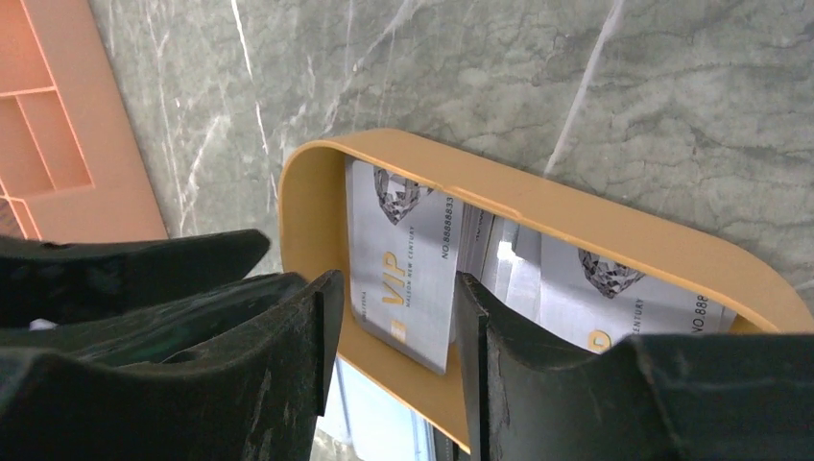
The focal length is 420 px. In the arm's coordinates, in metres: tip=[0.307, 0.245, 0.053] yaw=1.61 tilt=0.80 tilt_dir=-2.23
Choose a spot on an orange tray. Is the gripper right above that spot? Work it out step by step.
Orange tray: pixel (77, 197)
Spot straight below the gripper: (430, 261)
Error right in the picture ~ -0.334 m
Error up in the picture ~ -0.029 m, ignoring height (the point only appears above the landing spot because of the viewpoint)
Picture right, in the arm's axes = (cos(yaw), sin(yaw)) = (cos(1.61), sin(1.61)) = (-0.039, 0.999)
Picture up, in the arm's axes = (-sin(yaw), cos(yaw)) = (-0.999, -0.039)
Move = error right * picture right + error up * picture up = -0.334 * (-0.039, 0.999) + (-0.029) * (-0.999, -0.039) = (0.042, -0.333) m
New position = tip + move = (0.307, 0.245) + (0.042, -0.333) = (0.349, -0.088) m
Length of the move = sqrt(0.042**2 + (-0.333)**2) = 0.336 m
Lined up (within 0.02 m)? 0.336 >= 0.02, so no
